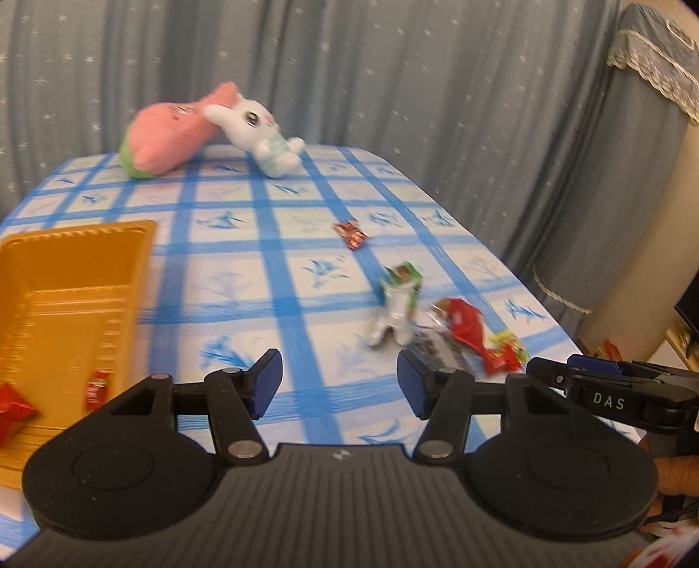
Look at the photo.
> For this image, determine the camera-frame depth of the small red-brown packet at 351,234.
43.7 centimeters
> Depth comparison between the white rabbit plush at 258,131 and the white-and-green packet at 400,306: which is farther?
the white rabbit plush
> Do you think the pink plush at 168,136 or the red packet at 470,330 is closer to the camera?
the red packet
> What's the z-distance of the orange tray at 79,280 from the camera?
27.3 centimeters
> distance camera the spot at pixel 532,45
76.1 centimeters
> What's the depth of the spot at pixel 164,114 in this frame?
45.9 centimeters
